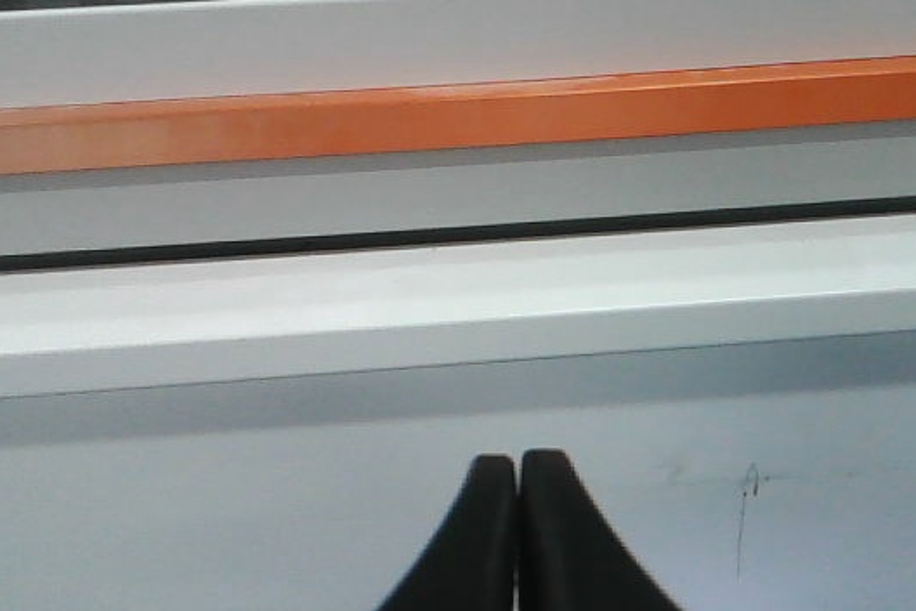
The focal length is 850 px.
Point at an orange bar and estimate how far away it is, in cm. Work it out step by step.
Position in the image: (118, 134)
Edge pixels: (536, 81), (539, 140)
Span in pixels = √((539 - 536)² + (140 - 81)²) = 59 px
Real span ≈ 2.4 cm
Depth = focal length × real span / span in pixels = 850 × 2.4 / 59 = 34.6 cm
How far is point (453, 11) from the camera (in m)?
0.334
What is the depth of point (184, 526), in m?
0.366
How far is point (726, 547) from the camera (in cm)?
40.0
